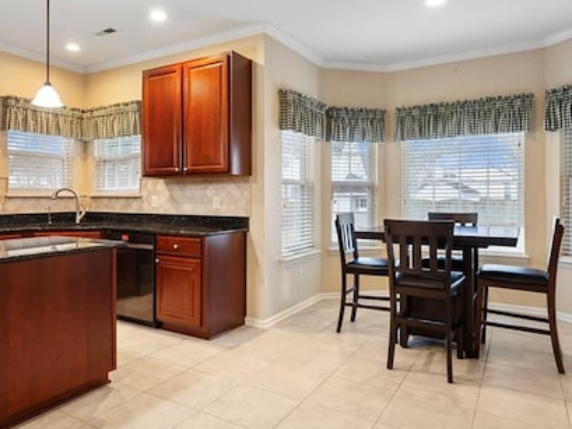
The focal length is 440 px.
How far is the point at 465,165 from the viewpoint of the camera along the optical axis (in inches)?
198

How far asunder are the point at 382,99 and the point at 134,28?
2.90 metres

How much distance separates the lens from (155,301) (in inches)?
154

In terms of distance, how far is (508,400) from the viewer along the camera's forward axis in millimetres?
2779

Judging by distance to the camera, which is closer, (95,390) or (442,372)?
(95,390)

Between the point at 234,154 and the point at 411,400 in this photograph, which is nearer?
the point at 411,400

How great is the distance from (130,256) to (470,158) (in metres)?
3.71

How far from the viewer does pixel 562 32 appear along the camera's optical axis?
4.38 metres

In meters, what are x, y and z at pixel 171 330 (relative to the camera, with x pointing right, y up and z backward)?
(-1.03, -1.03, -3.88)

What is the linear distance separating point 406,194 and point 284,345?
2528mm

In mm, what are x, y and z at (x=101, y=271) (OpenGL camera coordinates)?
(-1143, -353, -2624)

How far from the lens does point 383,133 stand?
5.25 m

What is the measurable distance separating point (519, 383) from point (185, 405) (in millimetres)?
2119

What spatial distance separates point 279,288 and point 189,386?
1677 mm

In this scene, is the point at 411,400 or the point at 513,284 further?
the point at 513,284

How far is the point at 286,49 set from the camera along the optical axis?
4.37 m

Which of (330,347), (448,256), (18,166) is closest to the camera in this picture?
(448,256)

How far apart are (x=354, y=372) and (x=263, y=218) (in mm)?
1546

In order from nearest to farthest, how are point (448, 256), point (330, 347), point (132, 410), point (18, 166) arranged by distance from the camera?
point (132, 410) < point (448, 256) < point (330, 347) < point (18, 166)

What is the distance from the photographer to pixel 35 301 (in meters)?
2.24

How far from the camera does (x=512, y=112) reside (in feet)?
15.3

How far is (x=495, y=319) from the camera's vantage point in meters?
4.69

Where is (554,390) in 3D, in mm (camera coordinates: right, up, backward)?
(1630, -1079, -2941)
